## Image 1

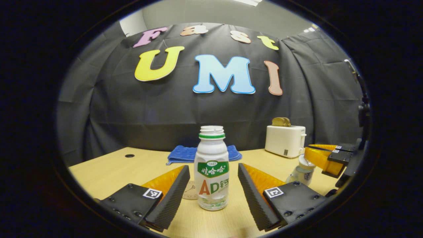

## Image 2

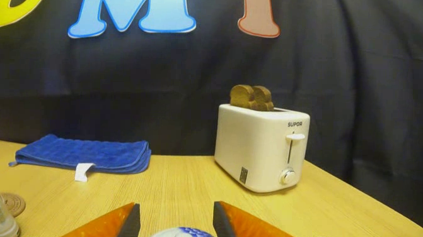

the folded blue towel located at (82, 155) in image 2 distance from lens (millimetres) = 401
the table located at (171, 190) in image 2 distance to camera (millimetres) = 348
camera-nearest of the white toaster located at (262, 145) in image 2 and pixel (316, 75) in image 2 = white toaster located at (262, 145) in image 2
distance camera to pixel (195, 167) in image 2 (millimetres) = 474
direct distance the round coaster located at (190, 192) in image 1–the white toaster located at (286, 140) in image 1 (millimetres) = 488
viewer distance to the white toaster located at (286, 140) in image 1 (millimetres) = 425
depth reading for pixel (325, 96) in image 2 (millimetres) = 573
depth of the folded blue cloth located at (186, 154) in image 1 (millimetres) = 494
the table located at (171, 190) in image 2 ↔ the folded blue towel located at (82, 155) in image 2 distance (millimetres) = 246
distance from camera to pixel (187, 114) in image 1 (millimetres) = 576
